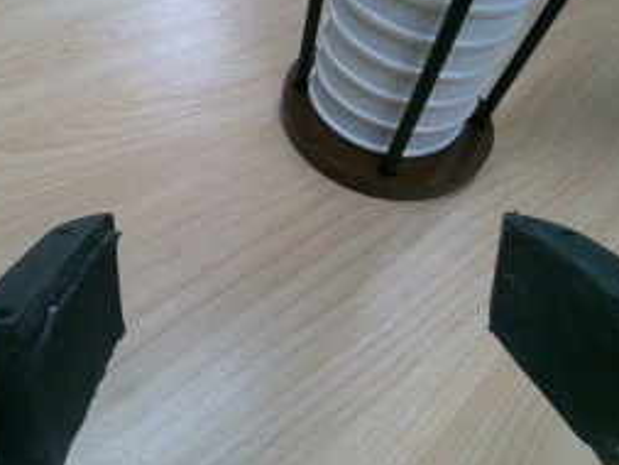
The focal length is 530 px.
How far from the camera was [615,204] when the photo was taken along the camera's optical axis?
278 millimetres

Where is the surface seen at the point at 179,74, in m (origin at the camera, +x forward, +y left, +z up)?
(0.269, 0.068, 0.082)

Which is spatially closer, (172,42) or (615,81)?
(172,42)

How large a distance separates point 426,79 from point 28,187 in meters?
0.166

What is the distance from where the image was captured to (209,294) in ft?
0.665

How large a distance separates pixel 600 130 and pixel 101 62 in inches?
10.79

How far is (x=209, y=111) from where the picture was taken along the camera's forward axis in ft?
0.848

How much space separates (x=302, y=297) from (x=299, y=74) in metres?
0.112

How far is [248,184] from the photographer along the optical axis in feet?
0.778

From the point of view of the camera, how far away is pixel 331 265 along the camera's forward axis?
0.222 metres

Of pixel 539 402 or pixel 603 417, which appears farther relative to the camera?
pixel 539 402

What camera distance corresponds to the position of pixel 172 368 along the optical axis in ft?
0.603

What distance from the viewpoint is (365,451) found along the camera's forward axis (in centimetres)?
18.3

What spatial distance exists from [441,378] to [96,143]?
0.176 m

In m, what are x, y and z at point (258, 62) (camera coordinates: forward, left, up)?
(0.287, 0.029, 0.093)

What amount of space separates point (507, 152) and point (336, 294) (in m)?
0.132

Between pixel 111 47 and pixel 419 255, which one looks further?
pixel 111 47

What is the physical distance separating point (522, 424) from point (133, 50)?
0.816ft

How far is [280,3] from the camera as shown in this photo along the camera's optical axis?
32.3cm

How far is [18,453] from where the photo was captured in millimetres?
65

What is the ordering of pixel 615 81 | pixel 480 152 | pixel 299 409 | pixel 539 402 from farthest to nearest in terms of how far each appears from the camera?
pixel 615 81
pixel 480 152
pixel 539 402
pixel 299 409

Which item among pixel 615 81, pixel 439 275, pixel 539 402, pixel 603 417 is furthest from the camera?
pixel 615 81

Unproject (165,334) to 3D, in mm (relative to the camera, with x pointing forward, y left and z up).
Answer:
(190, 53, -37)
